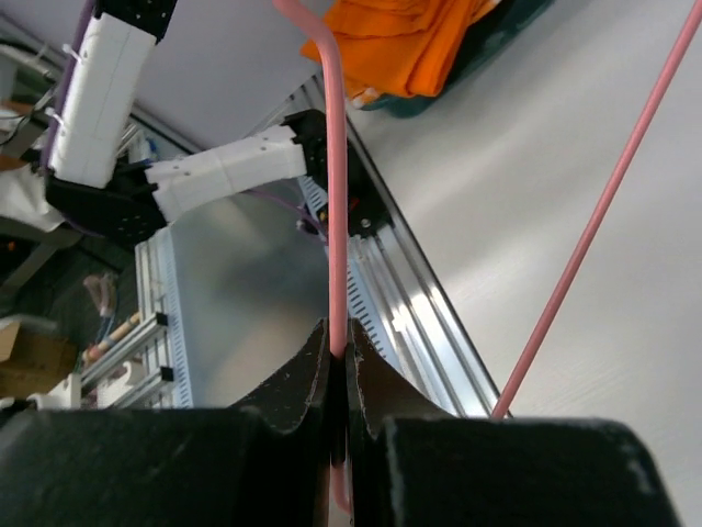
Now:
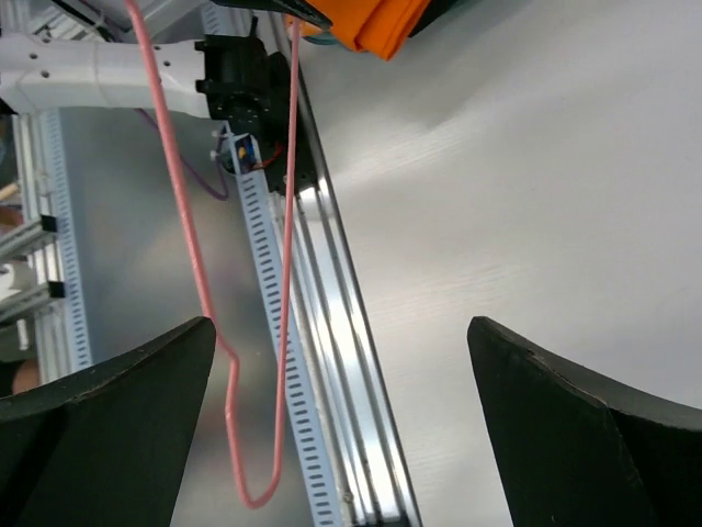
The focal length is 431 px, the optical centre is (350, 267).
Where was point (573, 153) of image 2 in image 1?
[610, 130]
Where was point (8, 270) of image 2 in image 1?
[126, 369]
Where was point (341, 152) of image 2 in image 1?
[407, 191]
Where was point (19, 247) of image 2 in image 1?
[135, 347]
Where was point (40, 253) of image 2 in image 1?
[152, 349]
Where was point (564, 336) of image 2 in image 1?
[661, 280]
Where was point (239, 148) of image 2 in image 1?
[320, 214]
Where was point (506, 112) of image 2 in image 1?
[540, 121]
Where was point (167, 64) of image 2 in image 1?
[265, 139]
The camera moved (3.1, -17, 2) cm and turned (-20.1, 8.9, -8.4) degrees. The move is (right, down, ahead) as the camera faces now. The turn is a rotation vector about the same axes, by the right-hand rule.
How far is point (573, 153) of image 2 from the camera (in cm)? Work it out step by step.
Same point in image 1: (610, 130)
Lens distortion: small
Corrected for the turn = (610, 130) rotated by (20.1, -8.9, 8.4) degrees = (590, -1)
Parallax in y = -1 - 153 = -154 px
Pixels from centre = -1 - 267 = -268 px
Depth = (focal length × move down - pixels from centre × move ahead) / parallax = (431 × (-17) - (-268) × 2) / (-154) = (-7327 - (-536)) / (-154) = -6791 / (-154) = 44.1 cm
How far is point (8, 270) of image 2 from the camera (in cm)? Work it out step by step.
Same point in image 1: (126, 369)
Lens distortion: small
Corrected for the turn = (126, 369) rotated by (20.1, -8.9, 8.4) degrees = (32, 176)
Parallax in y = 176 - 270 = -94 px
Pixels from centre = 176 - 267 = -91 px
Depth = (focal length × move down - pixels from centre × move ahead) / parallax = (431 × (-17) - (-91) × 2) / (-94) = (-7327 - (-182)) / (-94) = -7145 / (-94) = 76.0 cm
